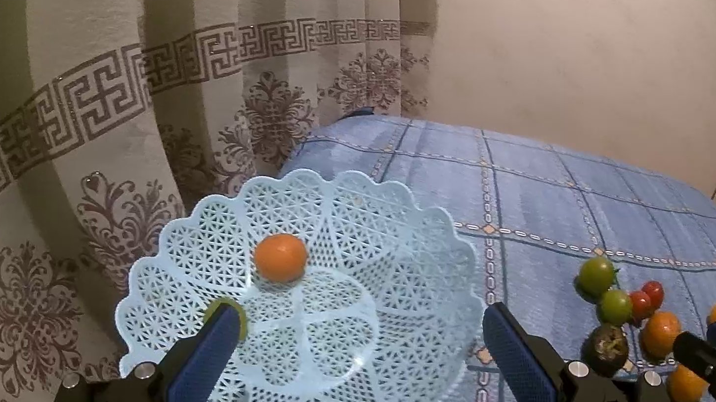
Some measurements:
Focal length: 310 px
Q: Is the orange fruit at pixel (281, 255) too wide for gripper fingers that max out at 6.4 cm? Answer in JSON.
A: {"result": false}
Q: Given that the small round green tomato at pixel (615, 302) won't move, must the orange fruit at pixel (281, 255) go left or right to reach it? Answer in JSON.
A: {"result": "right"}
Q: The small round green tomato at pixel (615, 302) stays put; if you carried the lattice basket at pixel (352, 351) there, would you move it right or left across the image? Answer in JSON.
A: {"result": "right"}
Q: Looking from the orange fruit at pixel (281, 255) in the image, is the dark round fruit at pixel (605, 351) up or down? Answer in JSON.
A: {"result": "down"}
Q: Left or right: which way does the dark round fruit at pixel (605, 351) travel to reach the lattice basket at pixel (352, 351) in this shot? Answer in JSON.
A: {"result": "left"}
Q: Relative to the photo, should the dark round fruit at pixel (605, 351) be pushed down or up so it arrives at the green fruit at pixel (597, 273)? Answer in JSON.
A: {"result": "up"}
